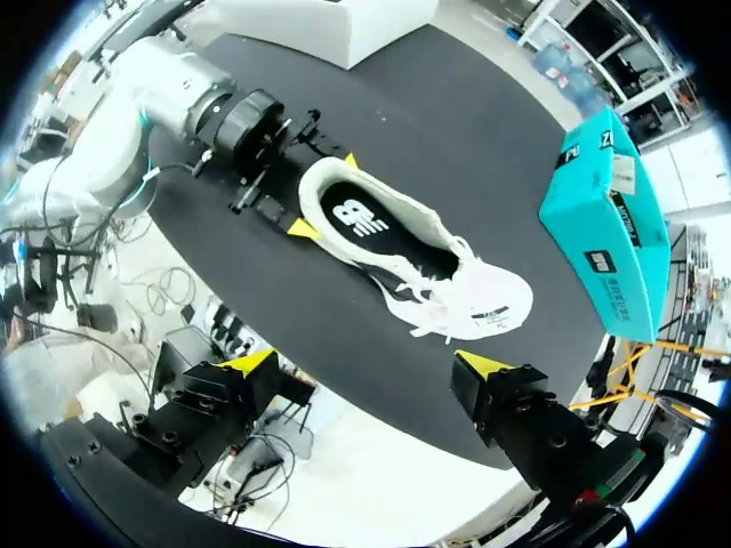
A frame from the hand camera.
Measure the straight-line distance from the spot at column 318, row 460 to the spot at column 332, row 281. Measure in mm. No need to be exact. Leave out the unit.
1292
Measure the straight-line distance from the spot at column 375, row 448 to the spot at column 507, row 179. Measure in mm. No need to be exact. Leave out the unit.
1331
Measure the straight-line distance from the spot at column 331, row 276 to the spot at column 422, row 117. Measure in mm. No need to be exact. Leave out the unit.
280
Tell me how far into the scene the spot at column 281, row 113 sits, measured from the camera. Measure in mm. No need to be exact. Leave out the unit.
180
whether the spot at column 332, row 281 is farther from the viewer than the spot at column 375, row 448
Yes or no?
No.
